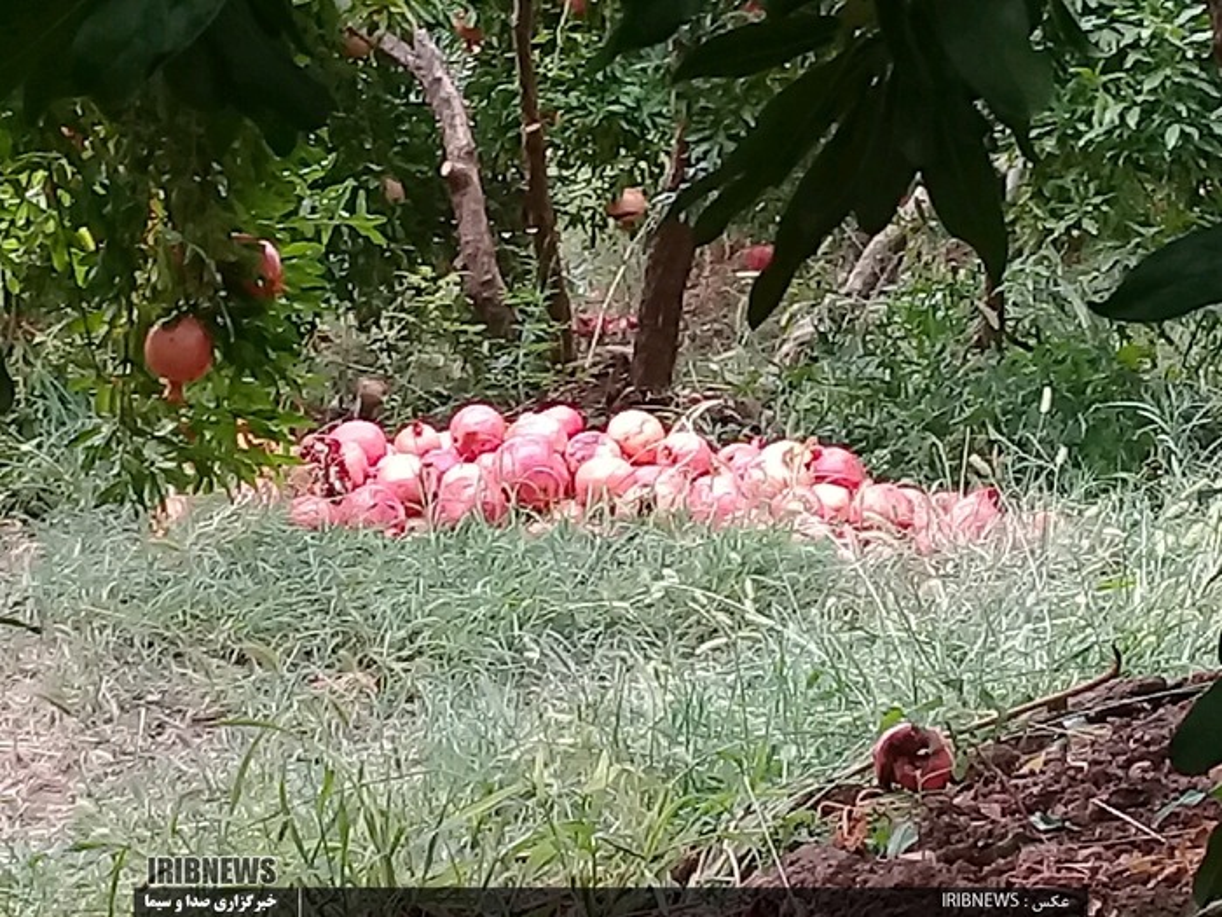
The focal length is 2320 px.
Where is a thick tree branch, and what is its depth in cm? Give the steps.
Position in the image: (458, 175)
Endpoints: (416, 32), (507, 336)
Size in the image = √((507 − 416)² + (336 − 32)²) = 317 px
Physical size ≈ 65.7 cm
Depth = focal length × physical size / size in the image = 2320 × 65.7 / 317 = 480.8 cm
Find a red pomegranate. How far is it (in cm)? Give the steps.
Position in the image: (178, 353)
Endpoints: (171, 402), (185, 315)
Size in the image = √((185 − 171)² + (402 − 315)²) = 88 px
Physical size ≈ 9.9 cm
Depth = focal length × physical size / size in the image = 2320 × 9.9 / 88 = 261.0 cm
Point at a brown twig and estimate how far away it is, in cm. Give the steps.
Position in the image: (971, 727)
Endpoints: (786, 811), (1121, 664)
Size in the image = √((1121 − 786)² + (811 − 664)²) = 366 px
Physical size ≈ 42.3 cm
Depth = focal length × physical size / size in the image = 2320 × 42.3 / 366 = 268.1 cm
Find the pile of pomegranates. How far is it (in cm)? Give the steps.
Position in the image: (615, 477)
Endpoints: (306, 456), (997, 498)
Size in the image = √((997 − 306)² + (498 − 456)²) = 692 px
Physical size ≈ 114.8 cm
Depth = focal length × physical size / size in the image = 2320 × 114.8 / 692 = 384.9 cm
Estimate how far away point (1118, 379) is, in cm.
411.3
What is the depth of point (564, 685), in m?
3.040
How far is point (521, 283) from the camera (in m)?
4.968
